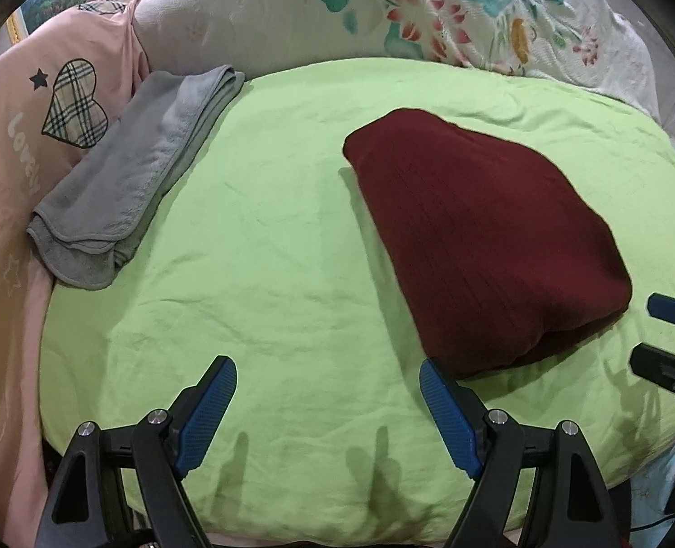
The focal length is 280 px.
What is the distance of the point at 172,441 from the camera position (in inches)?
2.39

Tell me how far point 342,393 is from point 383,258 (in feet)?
0.38

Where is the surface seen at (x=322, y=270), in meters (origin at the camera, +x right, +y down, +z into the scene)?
(-0.013, -0.003, 0.233)

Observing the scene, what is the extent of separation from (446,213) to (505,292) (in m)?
0.06

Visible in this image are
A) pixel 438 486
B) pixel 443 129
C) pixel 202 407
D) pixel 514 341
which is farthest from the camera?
pixel 443 129

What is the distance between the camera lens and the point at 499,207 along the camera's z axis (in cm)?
15.4

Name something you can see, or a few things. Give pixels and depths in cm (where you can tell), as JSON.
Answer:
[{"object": "green sheet", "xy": [266, 262], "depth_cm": 24.5}, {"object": "folded grey towel", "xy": [138, 175], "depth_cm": 30.2}, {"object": "floral pillow", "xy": [423, 22]}, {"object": "dark red knit garment", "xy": [482, 252], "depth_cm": 13.9}, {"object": "plaid heart", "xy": [76, 103]}]

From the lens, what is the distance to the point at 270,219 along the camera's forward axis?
0.904ft

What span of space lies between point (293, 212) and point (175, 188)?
209 mm

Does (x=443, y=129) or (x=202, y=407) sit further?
(x=443, y=129)

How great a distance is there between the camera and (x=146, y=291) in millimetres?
248

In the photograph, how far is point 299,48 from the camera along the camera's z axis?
0.42 meters

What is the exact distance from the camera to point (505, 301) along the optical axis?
0.11 m

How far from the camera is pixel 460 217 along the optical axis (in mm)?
154

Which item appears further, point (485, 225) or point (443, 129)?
point (443, 129)

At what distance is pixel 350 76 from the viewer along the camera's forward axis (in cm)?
41.6

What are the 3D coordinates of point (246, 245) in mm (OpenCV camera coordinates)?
(-88, -28, 260)

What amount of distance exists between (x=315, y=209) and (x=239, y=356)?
15.8cm
